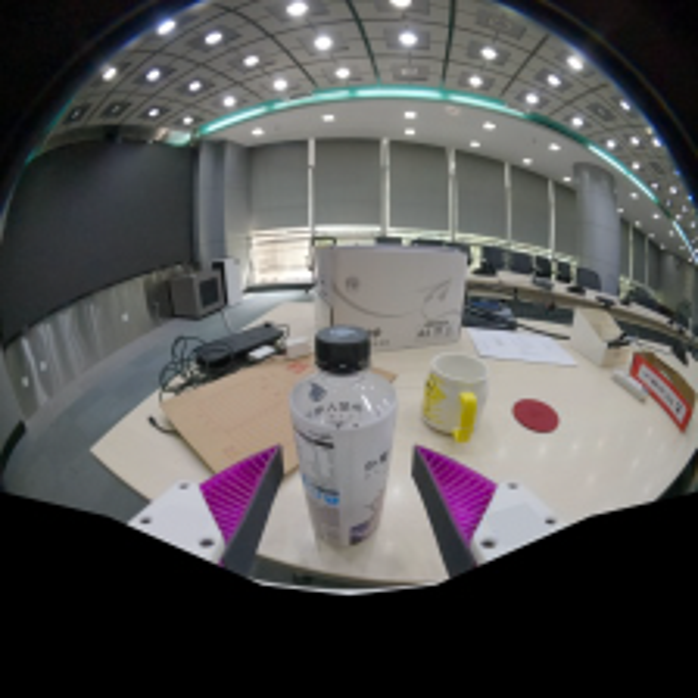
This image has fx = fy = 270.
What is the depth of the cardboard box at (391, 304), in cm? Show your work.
Real size ~ 21.0 cm
Edges: (391, 247), (391, 347)
Apparent size = 347 - 247 = 100 px
Depth = focal length * real size / apparent size = 270 * 21.0 / 100 = 56.7 cm
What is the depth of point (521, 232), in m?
4.696
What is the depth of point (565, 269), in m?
4.699
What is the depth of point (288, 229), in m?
4.793
